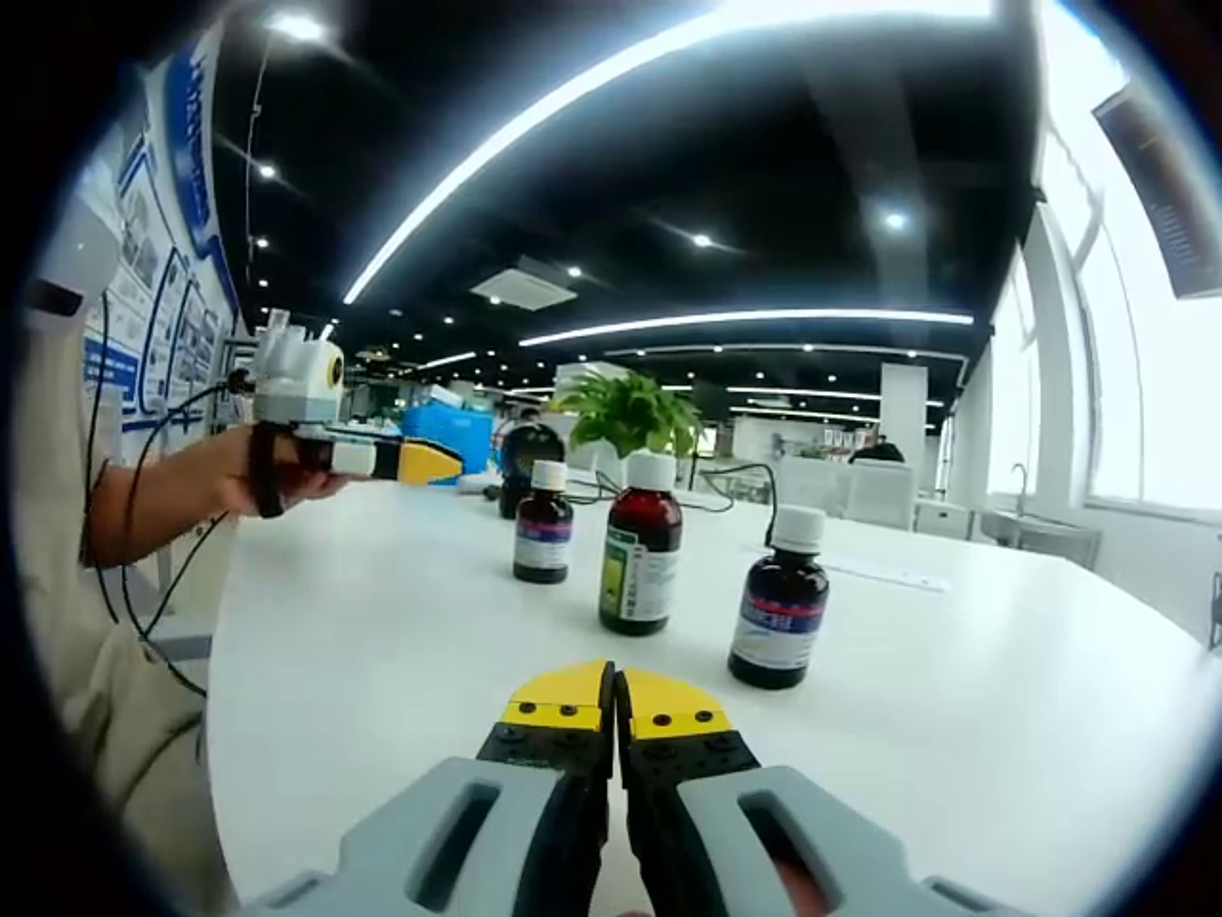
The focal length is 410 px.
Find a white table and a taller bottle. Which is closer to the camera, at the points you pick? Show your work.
White table: pixel (382, 650), depth ≈ 17.2 cm
Taller bottle: pixel (640, 545), depth ≈ 23.9 cm
Compare the depths: 17.2 < 23.9
Answer: white table
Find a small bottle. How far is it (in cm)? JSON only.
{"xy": [545, 532], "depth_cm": 31.2}
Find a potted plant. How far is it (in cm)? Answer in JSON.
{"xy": [621, 411], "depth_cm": 97.2}
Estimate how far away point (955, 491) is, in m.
4.01
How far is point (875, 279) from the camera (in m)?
2.85
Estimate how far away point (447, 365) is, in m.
5.54
